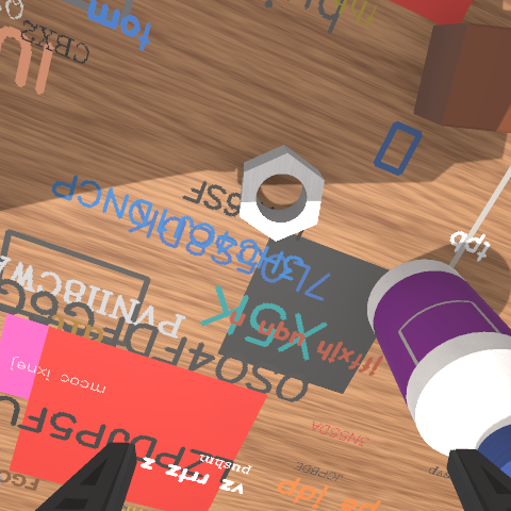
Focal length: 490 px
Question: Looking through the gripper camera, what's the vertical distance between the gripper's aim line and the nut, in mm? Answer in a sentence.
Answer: Go 6 millimeters up.

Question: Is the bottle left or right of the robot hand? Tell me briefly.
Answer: Looks like right.

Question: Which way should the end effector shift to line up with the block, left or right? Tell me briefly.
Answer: Right, I think.

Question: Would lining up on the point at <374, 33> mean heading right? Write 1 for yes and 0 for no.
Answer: 1

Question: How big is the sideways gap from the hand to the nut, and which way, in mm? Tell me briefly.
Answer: Looks like 7 millimeters to the right.

